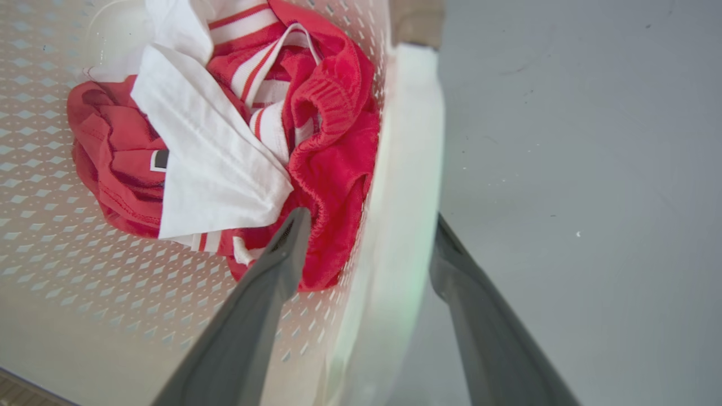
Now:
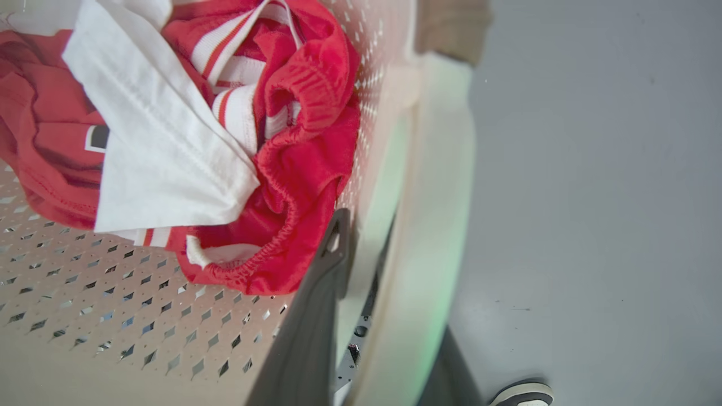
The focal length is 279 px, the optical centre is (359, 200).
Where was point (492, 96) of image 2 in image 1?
[602, 255]
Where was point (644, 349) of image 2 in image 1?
out of view
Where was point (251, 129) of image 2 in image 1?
moved
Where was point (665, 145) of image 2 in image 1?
out of view
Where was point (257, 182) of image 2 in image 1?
moved
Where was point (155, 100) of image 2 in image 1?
moved
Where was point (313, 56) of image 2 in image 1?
moved
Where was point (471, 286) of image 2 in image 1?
out of view
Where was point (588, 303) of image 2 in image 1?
out of view
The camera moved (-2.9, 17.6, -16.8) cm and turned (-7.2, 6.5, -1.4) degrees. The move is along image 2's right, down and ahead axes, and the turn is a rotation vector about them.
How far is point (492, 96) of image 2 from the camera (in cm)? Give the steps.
In image 1: (602, 255)
Lens distortion: too large to triangulate
Depth ≈ 41.2 cm
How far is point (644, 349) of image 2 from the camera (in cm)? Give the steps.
In image 1: out of view, so can't triangulate
Depth ≈ 55.8 cm
